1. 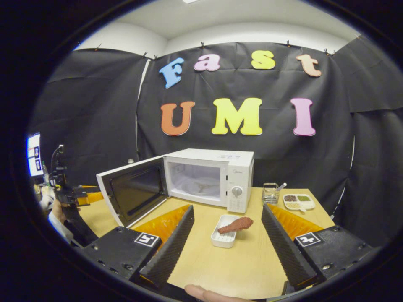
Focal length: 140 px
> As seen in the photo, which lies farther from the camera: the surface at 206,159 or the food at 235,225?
surface at 206,159
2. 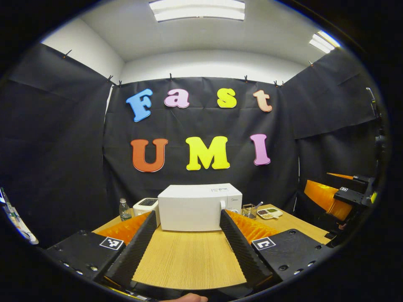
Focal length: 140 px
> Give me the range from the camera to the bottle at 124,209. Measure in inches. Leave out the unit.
19.7
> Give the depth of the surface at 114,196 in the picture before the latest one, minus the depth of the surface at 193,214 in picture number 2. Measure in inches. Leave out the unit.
-6.9
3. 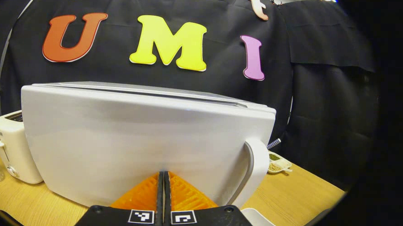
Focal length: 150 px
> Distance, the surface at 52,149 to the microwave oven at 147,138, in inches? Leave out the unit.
4.8
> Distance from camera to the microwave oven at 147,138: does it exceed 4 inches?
yes
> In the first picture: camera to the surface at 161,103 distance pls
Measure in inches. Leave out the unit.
43.7
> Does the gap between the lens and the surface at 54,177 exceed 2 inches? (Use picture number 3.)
yes
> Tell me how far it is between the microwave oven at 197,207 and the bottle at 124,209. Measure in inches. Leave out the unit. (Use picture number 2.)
13.7
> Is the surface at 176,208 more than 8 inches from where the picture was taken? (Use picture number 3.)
no
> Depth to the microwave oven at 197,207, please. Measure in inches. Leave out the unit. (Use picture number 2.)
21.9
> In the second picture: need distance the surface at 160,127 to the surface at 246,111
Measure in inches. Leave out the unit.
30.0
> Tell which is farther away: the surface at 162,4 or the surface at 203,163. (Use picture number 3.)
surface at 162,4
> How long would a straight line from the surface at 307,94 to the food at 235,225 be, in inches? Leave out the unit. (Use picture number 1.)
40.3
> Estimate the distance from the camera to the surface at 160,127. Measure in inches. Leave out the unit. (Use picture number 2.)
41.3
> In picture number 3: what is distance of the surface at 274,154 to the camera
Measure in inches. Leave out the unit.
21.2
